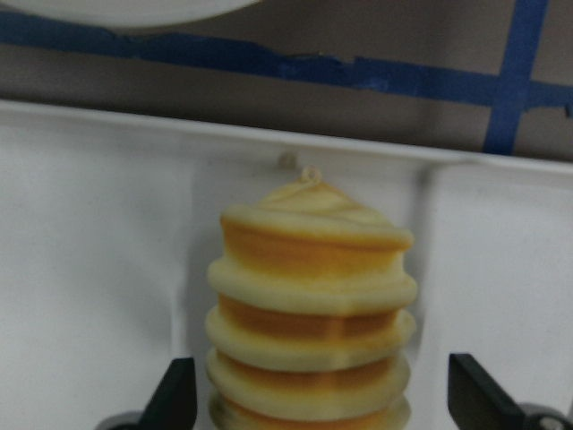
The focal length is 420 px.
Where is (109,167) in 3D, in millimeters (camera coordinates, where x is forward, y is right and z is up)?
(146, -62, 16)

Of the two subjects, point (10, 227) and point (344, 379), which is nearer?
point (344, 379)

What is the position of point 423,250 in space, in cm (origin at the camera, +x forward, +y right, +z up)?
(14.8, 4.8, -1.3)

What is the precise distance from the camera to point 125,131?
14.1cm

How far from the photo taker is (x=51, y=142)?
0.473 ft

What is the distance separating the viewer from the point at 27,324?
0.16 meters

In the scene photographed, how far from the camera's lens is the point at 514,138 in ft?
0.45

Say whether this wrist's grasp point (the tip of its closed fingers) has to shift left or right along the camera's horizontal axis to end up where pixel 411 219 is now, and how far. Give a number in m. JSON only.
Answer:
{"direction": "right", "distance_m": 0.031}

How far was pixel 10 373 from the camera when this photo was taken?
17.0 centimetres

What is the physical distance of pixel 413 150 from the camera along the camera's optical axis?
133 millimetres

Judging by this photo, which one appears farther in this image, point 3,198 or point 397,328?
point 3,198

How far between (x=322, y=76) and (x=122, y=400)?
14.9 centimetres

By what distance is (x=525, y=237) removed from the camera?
0.14 meters

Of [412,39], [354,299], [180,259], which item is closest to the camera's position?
[354,299]

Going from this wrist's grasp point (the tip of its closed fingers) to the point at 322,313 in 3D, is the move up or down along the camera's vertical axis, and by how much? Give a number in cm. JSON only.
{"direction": "up", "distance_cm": 3.2}

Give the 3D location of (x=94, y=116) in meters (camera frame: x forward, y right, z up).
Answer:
(0.135, -0.063, 0.032)

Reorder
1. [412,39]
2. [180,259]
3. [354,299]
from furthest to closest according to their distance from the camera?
1. [180,259]
2. [412,39]
3. [354,299]

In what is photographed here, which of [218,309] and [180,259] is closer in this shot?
[218,309]

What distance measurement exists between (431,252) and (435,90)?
5.5 cm

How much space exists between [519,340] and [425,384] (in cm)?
3.9

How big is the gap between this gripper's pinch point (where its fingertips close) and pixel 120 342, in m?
0.08

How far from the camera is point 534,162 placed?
13.0 centimetres

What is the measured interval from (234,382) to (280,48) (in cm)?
10.4

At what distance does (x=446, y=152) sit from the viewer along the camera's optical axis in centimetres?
13.2

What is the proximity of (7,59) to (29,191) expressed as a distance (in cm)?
4.5

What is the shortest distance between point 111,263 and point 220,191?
0.05m

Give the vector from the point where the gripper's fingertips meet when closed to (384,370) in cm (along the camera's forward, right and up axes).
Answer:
(-3.9, 1.6, 1.3)
